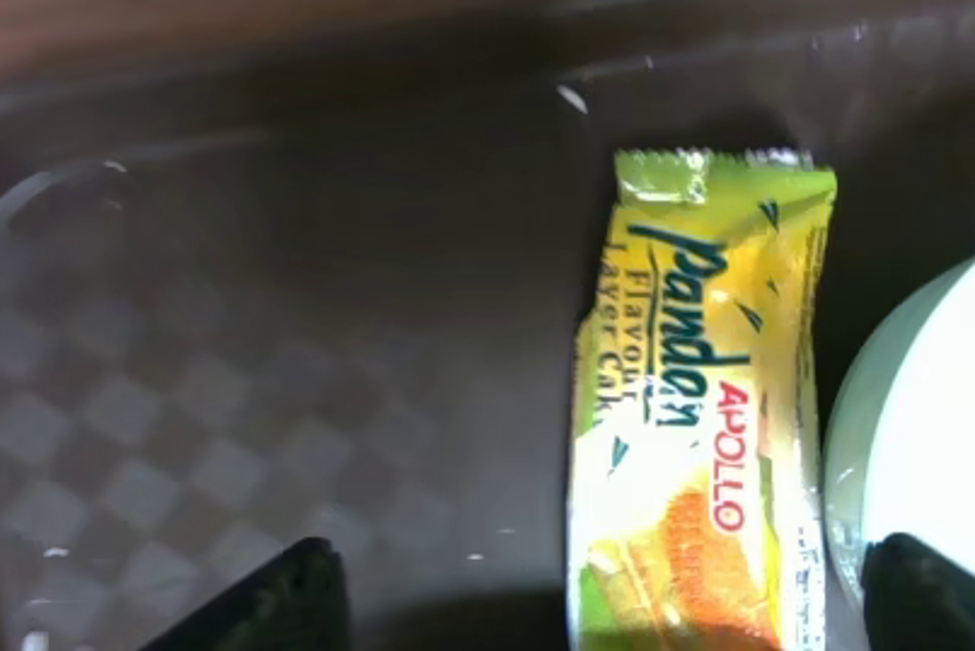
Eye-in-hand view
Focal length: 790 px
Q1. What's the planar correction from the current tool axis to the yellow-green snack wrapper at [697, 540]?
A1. Move the gripper 2.1 cm right and 4.2 cm down.

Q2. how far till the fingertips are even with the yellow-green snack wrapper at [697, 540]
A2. About 5.1 cm, forward only.

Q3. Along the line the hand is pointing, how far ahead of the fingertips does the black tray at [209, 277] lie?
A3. Approximately 7.8 cm.

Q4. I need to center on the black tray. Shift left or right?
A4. From what I can see, left.

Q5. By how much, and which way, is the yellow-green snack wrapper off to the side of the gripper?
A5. Best guess: 2.1 cm right.

